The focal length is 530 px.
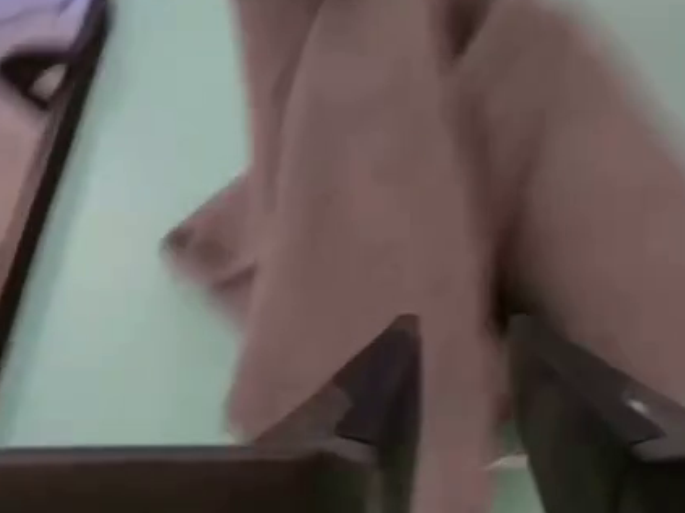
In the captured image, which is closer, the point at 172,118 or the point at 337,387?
the point at 337,387

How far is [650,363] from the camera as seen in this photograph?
0.523ft

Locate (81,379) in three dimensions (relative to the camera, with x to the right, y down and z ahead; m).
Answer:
(-0.168, 0.080, 0.367)

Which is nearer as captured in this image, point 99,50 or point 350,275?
point 350,275

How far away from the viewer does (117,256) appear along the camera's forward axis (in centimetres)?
41.0

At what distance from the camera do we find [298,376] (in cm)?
18.7

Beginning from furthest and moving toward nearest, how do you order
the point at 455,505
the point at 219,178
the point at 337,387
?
the point at 219,178
the point at 455,505
the point at 337,387

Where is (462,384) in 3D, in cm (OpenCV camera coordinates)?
(3.7, 4.0, 16.0)

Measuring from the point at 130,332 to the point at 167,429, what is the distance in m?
0.081

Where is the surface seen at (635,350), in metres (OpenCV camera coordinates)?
(0.096, 0.031, 0.161)

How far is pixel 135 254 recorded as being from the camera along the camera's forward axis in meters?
0.400

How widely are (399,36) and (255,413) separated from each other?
0.458ft

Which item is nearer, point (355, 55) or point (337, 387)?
point (337, 387)

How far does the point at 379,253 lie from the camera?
174 mm

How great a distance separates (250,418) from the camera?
7.58 inches

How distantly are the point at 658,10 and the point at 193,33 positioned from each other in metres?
0.404

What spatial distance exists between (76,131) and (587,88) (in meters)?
0.480

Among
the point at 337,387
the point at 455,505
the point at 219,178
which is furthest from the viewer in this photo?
the point at 219,178

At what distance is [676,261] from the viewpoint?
16.4 centimetres

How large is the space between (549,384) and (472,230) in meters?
0.092

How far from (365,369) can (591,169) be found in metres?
0.137

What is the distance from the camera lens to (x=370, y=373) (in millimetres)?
78

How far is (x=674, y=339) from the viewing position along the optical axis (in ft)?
0.525
